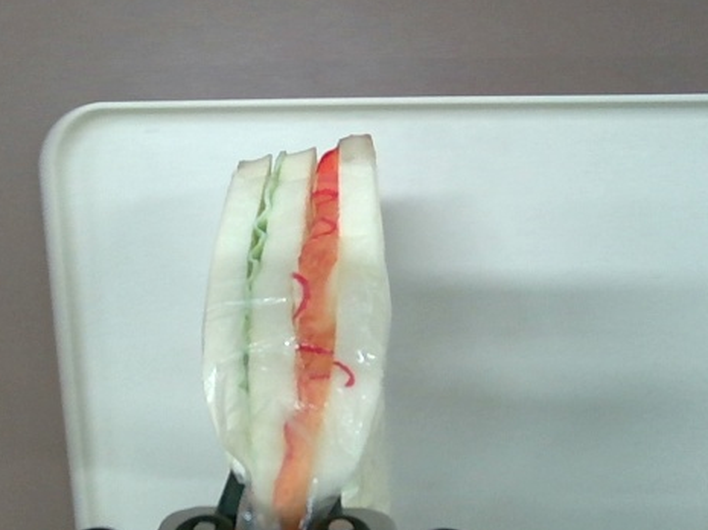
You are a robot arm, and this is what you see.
point (445, 514) or the wedge at (300, 361) nearer to camera
The wedge at (300, 361) sits closer.
Could you estimate how far point (615, 70) is from the camera? Roughly is fine.
Roughly 29 cm.
How far off is point (653, 215) from whoever took this picture? Roughly is fine.
Roughly 30 cm.
Compared with point (250, 358), is point (628, 35) closer to the camera?
No.
What depth does the camera see point (364, 175) at? Roughly is fine.
Looks like 18 cm.
Say whether point (684, 469) is located less than 13 cm from the camera that shot this.
No.
How much is the distance from the wedge at (300, 361) to point (653, 215)? Roughly is fine.
Around 23 cm, point to point.
Any idea how far point (364, 175) is from point (250, 358)? Roughly is fine.
About 7 cm, straight-line.
